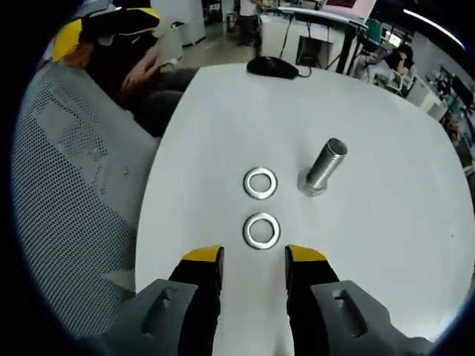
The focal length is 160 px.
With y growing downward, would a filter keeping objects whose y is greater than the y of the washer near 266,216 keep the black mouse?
No
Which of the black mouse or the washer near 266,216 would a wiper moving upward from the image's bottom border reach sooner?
The washer
